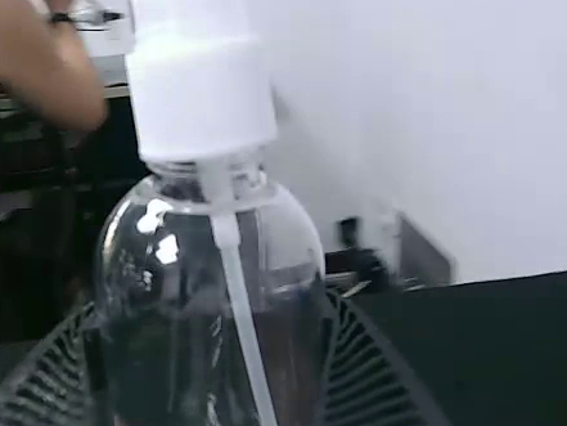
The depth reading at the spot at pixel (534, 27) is 71.4 centimeters.
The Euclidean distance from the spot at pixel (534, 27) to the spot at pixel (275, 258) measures 71.1 centimeters.
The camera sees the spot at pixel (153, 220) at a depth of 10.7 centimeters.
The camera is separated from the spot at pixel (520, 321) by 41.4 centimeters.
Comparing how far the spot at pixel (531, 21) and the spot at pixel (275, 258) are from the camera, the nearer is the spot at pixel (275, 258).
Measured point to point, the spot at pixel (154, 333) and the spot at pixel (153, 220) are 2.1 centimeters apart.
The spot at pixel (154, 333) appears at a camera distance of 10.8 centimeters.
